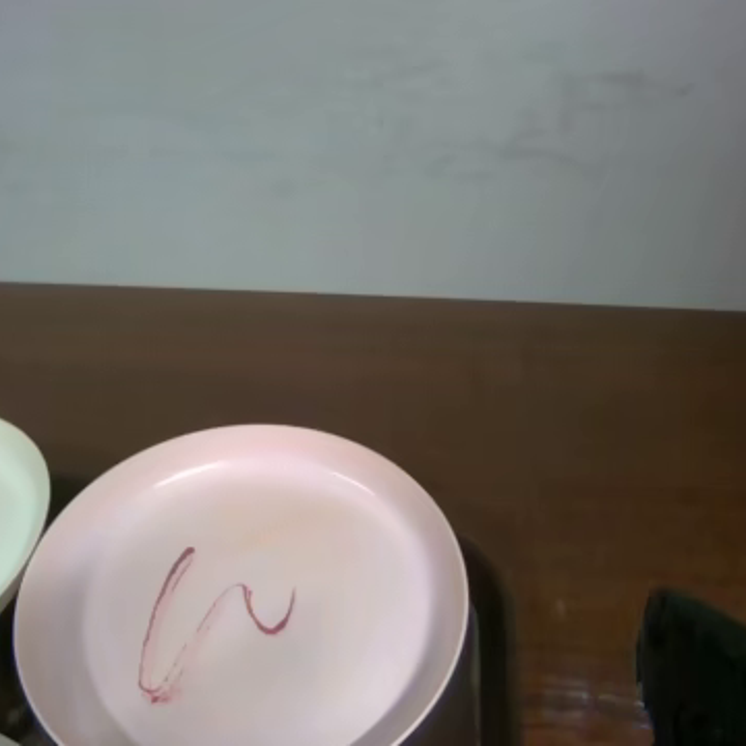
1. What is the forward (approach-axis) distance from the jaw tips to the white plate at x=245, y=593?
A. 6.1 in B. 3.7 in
A
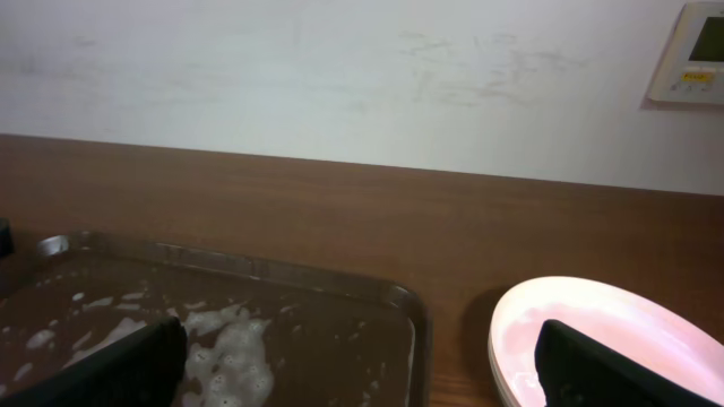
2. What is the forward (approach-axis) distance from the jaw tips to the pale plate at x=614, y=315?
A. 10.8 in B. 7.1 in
B
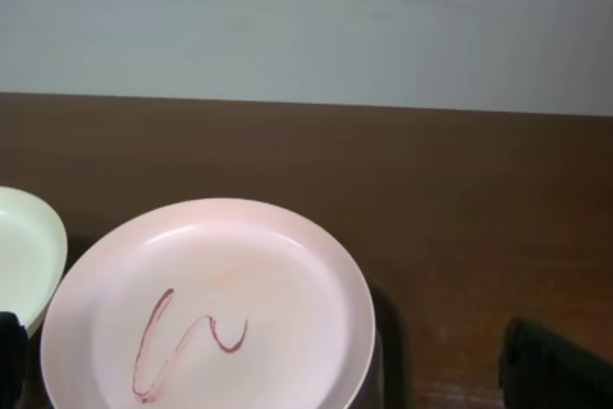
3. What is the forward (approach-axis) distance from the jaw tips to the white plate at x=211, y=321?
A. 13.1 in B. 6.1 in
B
